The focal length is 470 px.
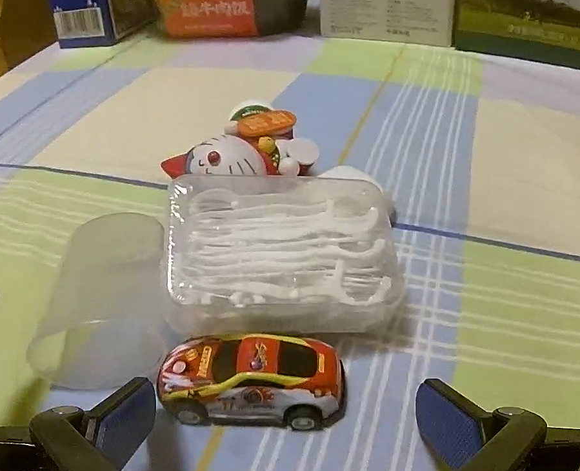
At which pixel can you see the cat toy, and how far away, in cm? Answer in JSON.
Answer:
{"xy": [232, 159], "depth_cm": 21.4}

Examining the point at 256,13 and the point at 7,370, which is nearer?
the point at 7,370

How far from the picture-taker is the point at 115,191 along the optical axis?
0.866 feet

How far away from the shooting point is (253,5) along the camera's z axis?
424 millimetres

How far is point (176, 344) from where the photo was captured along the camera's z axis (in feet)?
0.549

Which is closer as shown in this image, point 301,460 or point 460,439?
point 460,439

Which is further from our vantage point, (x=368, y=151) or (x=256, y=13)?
(x=256, y=13)

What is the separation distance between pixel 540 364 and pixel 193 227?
0.139 meters

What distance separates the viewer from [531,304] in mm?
186

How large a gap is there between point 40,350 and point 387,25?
0.401 meters

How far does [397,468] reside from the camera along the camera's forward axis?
137mm

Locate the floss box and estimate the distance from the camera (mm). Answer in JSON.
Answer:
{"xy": [284, 256], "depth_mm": 168}

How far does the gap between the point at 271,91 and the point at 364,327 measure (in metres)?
0.236

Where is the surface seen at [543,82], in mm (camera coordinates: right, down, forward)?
(217, -135, 361)

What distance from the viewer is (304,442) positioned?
0.483ft

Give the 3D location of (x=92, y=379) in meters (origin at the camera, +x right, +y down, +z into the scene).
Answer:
(-0.074, 0.053, 0.165)

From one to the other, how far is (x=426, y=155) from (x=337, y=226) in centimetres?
12.3

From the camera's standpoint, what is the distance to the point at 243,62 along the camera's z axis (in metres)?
0.402

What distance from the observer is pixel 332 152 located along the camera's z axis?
0.923 feet
